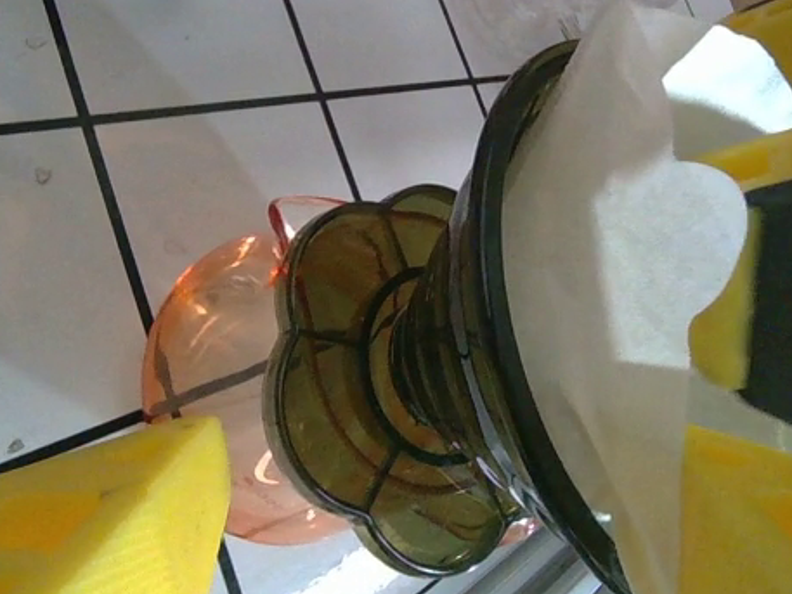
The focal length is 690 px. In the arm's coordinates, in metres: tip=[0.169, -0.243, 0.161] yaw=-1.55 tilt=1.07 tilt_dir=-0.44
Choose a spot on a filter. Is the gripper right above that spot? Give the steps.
Filter: pixel (612, 250)
Spot straight below the gripper: (103, 487)
Gap right in the image ≈ 0.007 m
Gap up in the image ≈ 0.022 m
Image right, in the arm's axes = (cos(yaw), sin(yaw)) = (cos(-1.55), sin(-1.55)) = (0.021, -1.000)
Image up, in the arm's axes = (-sin(yaw), cos(yaw)) = (1.000, 0.021)
Move = gap right * image right + gap up * image up = 0.007 * (0.021, -1.000) + 0.022 * (1.000, 0.021) = (0.022, -0.007) m
New position = tip + move = (0.169, -0.243) + (0.022, -0.007) = (0.191, -0.250) m
Distance to move = sqrt(0.022^2 + (-0.007)^2) = 0.023 m
Lined up (within 0.02 m)? 0.023 >= 0.02, so no
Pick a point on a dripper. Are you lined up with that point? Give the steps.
Dripper: pixel (387, 423)
Spot straight below the gripper: (103, 487)
Gap right in the image ≈ 0.034 m
Gap up in the image ≈ 0.011 m
Image right, in the arm's axes = (cos(yaw), sin(yaw)) = (cos(-1.55), sin(-1.55)) = (0.021, -1.000)
Image up, in the arm's axes = (-sin(yaw), cos(yaw)) = (1.000, 0.021)
Move = gap right * image right + gap up * image up = 0.034 * (0.021, -1.000) + 0.011 * (1.000, 0.021) = (0.012, -0.034) m
New position = tip + move = (0.169, -0.243) + (0.012, -0.034) = (0.181, -0.277) m
Distance to move = sqrt(0.012^2 + (-0.034)^2) = 0.036 m
Lined up (within 0.02 m)? 0.036 >= 0.02, so no
